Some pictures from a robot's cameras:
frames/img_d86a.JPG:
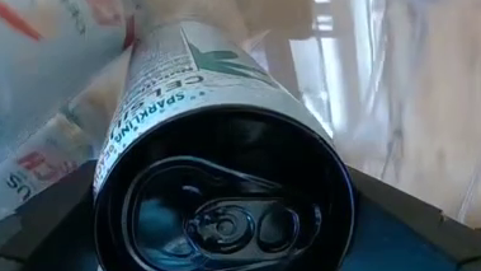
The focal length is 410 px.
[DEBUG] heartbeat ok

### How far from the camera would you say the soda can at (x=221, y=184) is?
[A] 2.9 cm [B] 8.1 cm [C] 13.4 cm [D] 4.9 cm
B

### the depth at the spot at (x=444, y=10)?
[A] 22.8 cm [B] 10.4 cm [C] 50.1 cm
A

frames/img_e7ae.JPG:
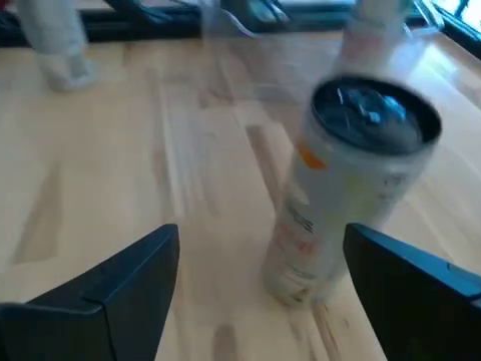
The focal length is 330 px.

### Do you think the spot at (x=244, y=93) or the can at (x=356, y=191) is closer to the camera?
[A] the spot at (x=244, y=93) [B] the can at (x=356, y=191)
B

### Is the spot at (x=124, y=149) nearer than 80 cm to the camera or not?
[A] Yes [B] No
A

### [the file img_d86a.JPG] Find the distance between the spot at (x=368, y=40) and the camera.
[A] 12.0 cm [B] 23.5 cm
B

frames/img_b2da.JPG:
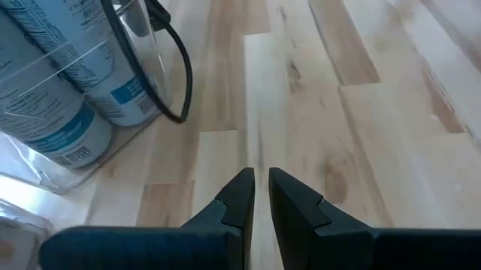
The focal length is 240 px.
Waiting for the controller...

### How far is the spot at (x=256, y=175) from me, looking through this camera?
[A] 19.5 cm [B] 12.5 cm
A

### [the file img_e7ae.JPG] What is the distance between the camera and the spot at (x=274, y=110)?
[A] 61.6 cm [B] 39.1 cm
B

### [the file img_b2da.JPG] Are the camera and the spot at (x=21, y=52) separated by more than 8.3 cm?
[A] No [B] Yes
B

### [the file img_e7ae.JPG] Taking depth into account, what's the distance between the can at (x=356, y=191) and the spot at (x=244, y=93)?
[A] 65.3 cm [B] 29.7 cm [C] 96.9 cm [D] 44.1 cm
B

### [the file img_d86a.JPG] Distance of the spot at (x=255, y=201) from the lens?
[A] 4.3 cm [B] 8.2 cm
B

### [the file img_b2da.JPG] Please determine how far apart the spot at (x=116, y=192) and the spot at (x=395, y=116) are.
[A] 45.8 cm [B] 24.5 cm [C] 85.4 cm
B

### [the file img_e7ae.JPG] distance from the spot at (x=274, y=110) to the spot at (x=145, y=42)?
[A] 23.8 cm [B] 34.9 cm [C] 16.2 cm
A

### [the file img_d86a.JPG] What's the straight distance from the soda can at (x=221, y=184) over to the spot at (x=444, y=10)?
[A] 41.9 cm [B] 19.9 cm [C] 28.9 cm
B

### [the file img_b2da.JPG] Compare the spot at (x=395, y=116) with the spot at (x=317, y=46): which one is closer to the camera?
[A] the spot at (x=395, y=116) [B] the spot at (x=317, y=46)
A

